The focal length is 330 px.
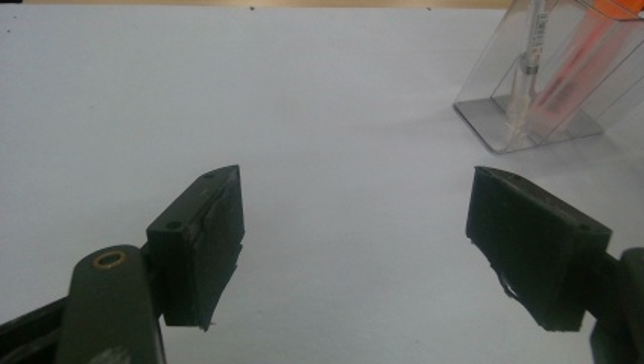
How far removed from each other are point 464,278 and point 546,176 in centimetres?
11.6

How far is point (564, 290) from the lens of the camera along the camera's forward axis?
6.9 centimetres

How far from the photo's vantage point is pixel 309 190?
19.3 cm

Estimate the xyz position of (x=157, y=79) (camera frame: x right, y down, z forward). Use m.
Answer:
(-0.115, -0.072, 0.231)

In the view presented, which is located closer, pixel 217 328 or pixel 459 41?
pixel 217 328

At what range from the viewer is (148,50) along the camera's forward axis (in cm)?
24.9

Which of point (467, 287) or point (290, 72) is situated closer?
point (467, 287)

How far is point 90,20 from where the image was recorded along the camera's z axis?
0.26 metres

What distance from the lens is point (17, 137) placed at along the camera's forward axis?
0.18 metres

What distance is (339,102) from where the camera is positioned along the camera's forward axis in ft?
0.81

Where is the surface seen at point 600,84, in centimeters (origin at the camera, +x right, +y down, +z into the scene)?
(17.5, -6.1, 20.4)

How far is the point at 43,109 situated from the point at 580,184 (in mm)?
360

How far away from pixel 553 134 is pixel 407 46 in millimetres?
149

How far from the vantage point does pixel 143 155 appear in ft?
0.62

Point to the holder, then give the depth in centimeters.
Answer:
[547,91], 21.3 centimeters

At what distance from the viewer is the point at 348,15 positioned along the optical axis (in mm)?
334

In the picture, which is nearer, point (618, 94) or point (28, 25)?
point (618, 94)

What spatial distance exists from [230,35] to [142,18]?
0.07 m
